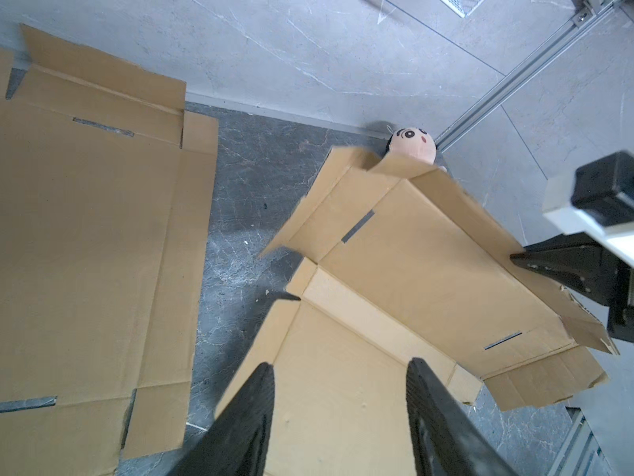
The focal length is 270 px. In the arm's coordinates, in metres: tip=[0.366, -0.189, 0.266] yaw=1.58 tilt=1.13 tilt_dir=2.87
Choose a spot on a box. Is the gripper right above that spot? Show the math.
Box: at (409, 285)
Where the gripper would land: (216, 404)
Gap right in the picture ~ 0.192 m
Gap up in the picture ~ 0.121 m
Picture right, in the arm's axes = (cos(yaw), sin(yaw)) = (cos(1.58), sin(1.58)) = (-0.009, 1.000)
Picture up, in the arm's axes = (-sin(yaw), cos(yaw)) = (-1.000, -0.009)
Move = gap right * picture right + gap up * picture up = 0.192 * (-0.009, 1.000) + 0.121 * (-1.000, -0.009) = (-0.123, 0.191) m
New position = tip + move = (0.366, -0.189) + (-0.123, 0.191) = (0.243, 0.002) m
Distance to move = sqrt((-0.123)**2 + 0.191**2) = 0.227 m
Lined up (within 0.02 m)? 0.227 >= 0.02, so no
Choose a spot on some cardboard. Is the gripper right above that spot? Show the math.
Cardboard: at (86, 202)
Where the gripper would land: (216, 404)
Gap right in the picture ~ -0.171 m
Gap up in the picture ~ 0.171 m
Picture right, in the arm's axes = (cos(yaw), sin(yaw)) = (cos(1.58), sin(1.58)) = (-0.009, 1.000)
Picture up, in the arm's axes = (-sin(yaw), cos(yaw)) = (-1.000, -0.009)
Move = gap right * picture right + gap up * picture up = -0.171 * (-0.009, 1.000) + 0.171 * (-1.000, -0.009) = (-0.169, -0.173) m
New position = tip + move = (0.366, -0.189) + (-0.169, -0.173) = (0.197, -0.362) m
Distance to move = sqrt((-0.169)**2 + (-0.173)**2) = 0.242 m
Lined up (within 0.02 m)? 0.242 >= 0.02, so no
